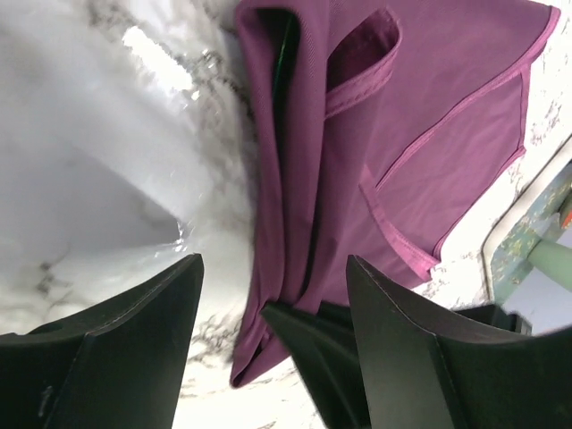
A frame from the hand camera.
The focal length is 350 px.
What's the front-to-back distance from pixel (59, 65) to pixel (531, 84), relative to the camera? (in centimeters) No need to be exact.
19

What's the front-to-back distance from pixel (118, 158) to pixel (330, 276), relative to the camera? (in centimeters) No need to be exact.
13

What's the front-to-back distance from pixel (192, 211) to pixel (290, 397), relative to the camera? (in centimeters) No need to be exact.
19

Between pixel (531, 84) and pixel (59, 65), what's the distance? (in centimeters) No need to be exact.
33

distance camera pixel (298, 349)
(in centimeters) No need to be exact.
20

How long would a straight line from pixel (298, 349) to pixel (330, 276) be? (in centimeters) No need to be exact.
7

